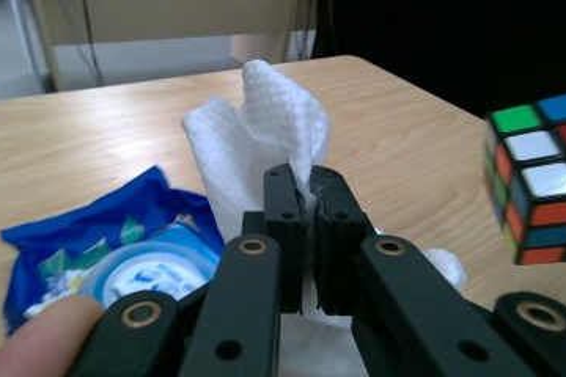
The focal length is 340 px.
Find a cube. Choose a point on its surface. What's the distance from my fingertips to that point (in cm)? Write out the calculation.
Where the fingertips would meet: pixel (295, 194), depth ≈ 11.2 cm
Cube: pixel (541, 139), depth ≈ 14.9 cm
Ahead = object depth - fingertip depth = 14.9 - 11.2 = 3.7 cm
Right of the fingertips ≈ 11.2 cm
Down from the fingertips ≈ -2.4 cm
Distance = √(ahead² + right² + down²) = √(3.7² + 11.2² + (-2.4)²) = 12.0 cm
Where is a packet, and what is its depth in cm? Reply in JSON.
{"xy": [153, 217], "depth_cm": 24.6}
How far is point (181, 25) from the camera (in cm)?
153.1
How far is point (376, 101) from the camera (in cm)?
50.3
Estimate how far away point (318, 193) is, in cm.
9.0
